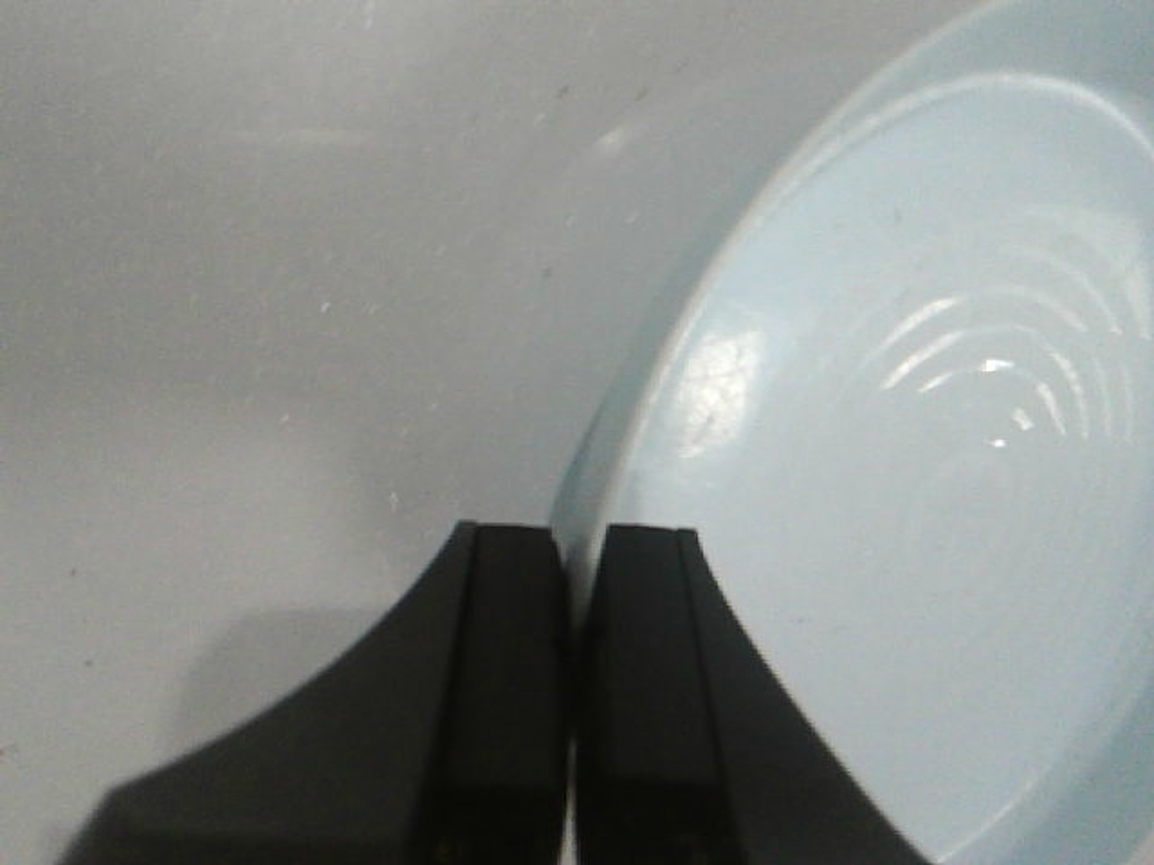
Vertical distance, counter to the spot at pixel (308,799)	4 in
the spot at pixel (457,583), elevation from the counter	3 in
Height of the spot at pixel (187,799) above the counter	4 in
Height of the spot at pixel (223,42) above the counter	0 in
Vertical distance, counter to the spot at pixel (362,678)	3 in
